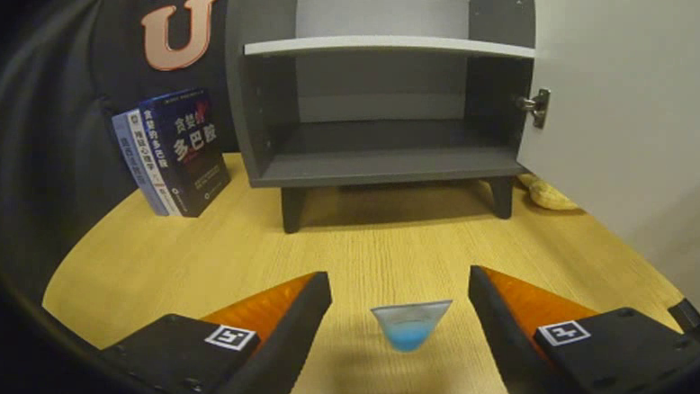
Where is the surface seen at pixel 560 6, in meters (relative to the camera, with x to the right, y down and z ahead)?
(0.253, -0.276, 0.221)

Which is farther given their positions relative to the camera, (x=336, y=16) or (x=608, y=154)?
(x=336, y=16)

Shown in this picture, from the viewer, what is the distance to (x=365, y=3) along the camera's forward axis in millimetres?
475

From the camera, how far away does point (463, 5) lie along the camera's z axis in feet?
1.526

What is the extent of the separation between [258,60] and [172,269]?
1.302 ft

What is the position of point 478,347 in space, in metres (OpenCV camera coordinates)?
(0.130, 0.194, 0.260)

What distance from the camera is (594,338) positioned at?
0.054 m

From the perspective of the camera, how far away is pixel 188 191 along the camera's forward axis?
50.8 cm

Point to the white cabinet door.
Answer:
[671, 138]

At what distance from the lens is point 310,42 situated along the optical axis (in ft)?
1.101

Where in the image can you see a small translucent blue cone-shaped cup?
[409,325]

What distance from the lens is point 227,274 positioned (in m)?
0.399

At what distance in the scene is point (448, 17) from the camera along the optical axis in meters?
0.485

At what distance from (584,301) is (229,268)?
50.4 cm

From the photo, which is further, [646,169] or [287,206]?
[287,206]

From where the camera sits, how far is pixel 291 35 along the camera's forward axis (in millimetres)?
494

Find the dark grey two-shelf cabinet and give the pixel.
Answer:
(383,76)

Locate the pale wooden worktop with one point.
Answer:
(374, 246)

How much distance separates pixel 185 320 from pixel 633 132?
1.226 feet

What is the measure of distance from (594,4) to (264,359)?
1.388ft

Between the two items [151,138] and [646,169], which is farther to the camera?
[151,138]
